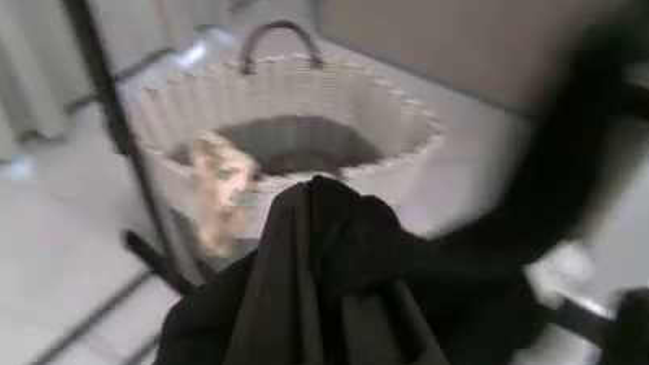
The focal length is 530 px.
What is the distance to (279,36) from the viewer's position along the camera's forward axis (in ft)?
6.052

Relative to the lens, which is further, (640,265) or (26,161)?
(26,161)

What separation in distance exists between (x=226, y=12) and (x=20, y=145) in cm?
82.1

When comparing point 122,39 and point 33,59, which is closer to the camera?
point 33,59

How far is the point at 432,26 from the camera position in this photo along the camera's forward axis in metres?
1.604

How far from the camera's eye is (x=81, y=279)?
1.163 m

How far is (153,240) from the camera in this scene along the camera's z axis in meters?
1.240

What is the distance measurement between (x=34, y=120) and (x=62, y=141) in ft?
0.312

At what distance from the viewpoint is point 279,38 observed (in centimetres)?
184.4

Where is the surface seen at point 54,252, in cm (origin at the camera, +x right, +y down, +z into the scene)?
(-65.3, 16.8, 120.7)

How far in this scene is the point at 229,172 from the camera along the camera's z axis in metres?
0.719

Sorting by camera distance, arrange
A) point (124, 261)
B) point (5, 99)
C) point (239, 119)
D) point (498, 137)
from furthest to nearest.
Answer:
point (498, 137) → point (5, 99) → point (124, 261) → point (239, 119)

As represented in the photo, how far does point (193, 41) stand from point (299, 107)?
0.855 metres

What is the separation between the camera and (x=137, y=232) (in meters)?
1.257

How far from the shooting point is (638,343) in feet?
1.866

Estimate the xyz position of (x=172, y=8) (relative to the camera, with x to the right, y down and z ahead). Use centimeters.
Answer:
(-47.2, -53.8, 163.0)

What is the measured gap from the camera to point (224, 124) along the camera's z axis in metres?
1.054

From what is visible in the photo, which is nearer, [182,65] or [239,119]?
[239,119]

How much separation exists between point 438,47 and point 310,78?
29.03 inches

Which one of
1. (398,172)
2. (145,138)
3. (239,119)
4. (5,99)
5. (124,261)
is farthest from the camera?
(5,99)

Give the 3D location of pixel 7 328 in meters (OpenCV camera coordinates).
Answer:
(-0.693, 0.319, 1.067)

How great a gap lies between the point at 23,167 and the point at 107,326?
58.8 cm

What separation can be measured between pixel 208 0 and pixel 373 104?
1006mm
